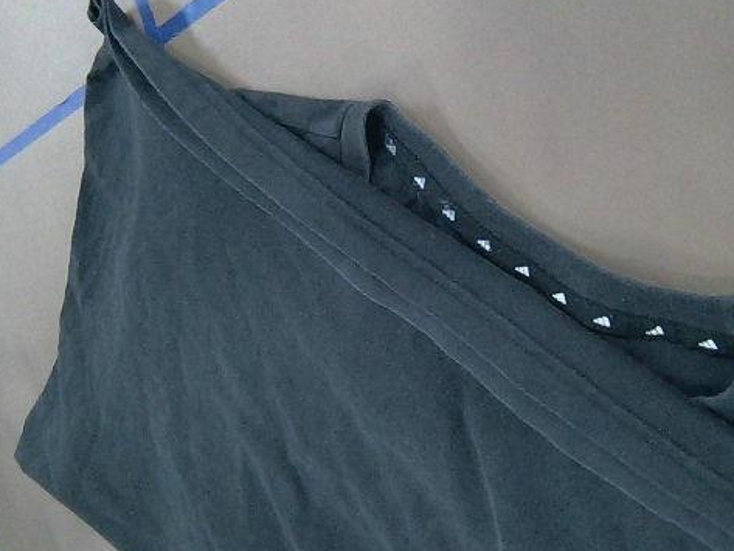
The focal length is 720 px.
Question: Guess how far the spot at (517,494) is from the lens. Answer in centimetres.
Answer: Depth: 31.5 centimetres.

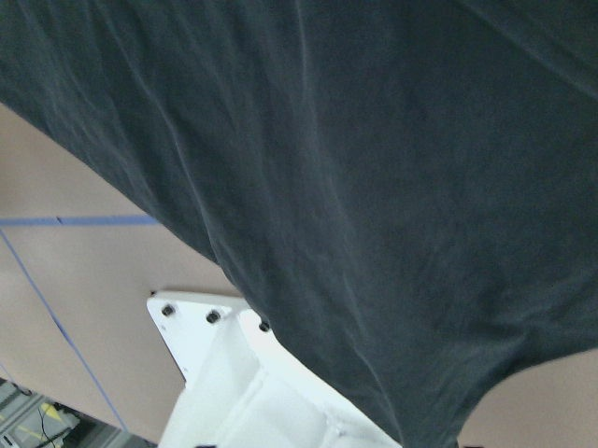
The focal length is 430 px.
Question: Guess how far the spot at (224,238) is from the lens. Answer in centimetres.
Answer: Depth: 32.9 centimetres.

